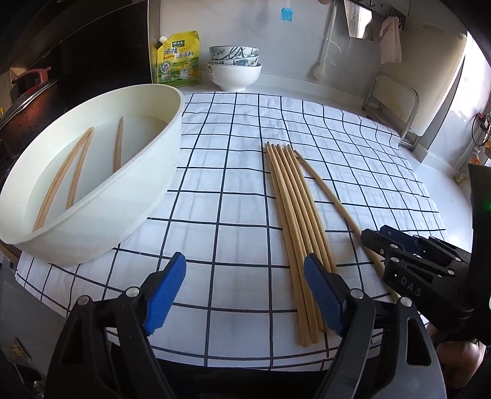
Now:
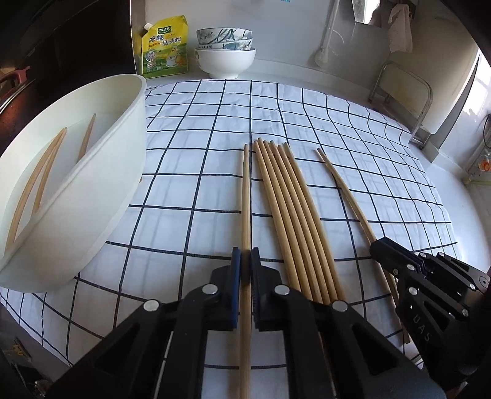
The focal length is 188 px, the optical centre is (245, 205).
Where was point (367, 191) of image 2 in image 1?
[357, 183]
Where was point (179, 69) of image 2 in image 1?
[191, 81]
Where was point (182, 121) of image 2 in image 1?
[203, 127]
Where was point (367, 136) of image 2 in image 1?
[358, 140]
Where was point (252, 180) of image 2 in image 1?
[264, 172]
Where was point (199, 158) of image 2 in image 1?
[222, 156]
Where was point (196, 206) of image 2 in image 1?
[224, 190]
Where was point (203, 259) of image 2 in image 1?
[232, 227]
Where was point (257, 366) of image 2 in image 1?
[277, 309]
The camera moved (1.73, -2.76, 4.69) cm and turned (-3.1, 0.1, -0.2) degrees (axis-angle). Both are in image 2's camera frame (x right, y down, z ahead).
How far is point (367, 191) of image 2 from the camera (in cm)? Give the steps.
Same point in image 1: (357, 183)
Lens distortion: too large to triangulate
Estimated depth ≈ 18.8 cm
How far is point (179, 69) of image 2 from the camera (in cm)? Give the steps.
Same point in image 1: (191, 81)
Lens distortion: too large to triangulate
Estimated depth ≈ 36.4 cm
